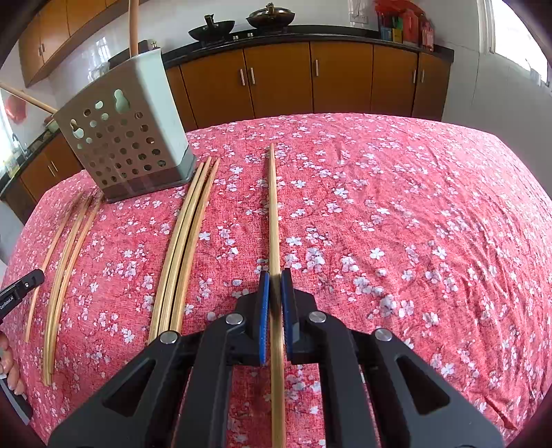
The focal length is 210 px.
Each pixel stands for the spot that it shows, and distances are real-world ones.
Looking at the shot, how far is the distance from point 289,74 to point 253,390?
1365mm

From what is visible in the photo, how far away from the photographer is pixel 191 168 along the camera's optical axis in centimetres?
22.4

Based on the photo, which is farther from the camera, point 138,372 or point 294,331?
point 294,331

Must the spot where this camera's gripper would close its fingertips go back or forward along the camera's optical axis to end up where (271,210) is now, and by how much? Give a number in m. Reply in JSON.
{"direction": "forward", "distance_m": 0.037}

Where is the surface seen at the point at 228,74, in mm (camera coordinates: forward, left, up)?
(996, 272, 871)

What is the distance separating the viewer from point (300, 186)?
18.9 centimetres

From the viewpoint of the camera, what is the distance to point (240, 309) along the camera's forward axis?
0.084 m

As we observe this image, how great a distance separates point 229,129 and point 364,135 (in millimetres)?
189

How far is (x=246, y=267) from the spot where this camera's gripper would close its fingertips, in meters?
0.025

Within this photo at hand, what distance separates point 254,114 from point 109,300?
52.59 inches

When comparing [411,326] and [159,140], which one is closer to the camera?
[411,326]

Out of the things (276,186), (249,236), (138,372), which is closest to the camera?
(138,372)

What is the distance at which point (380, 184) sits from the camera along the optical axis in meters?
0.182

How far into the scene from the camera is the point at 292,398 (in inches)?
3.33

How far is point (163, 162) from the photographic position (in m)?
0.194

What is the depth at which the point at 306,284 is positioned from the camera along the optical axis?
12.9cm

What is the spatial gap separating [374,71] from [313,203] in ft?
4.659

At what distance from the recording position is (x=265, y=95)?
44.69 inches

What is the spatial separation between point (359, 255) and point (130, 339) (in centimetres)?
17.3

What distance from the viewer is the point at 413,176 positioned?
0.609ft

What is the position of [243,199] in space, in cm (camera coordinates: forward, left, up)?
(18.6, 2.8, 2.2)

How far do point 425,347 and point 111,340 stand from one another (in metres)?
0.215

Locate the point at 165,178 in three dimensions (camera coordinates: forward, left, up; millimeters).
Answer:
(205, 118, 49)

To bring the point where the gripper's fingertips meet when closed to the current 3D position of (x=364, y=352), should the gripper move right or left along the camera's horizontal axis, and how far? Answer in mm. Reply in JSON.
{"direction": "right", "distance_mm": 30}

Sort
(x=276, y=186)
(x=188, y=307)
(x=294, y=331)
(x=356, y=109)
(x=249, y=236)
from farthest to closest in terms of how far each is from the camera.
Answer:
(x=356, y=109)
(x=276, y=186)
(x=249, y=236)
(x=188, y=307)
(x=294, y=331)

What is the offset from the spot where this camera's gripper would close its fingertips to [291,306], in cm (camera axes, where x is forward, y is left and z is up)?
(-4.9, -0.5, 0.4)

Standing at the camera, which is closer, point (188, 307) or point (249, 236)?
point (188, 307)
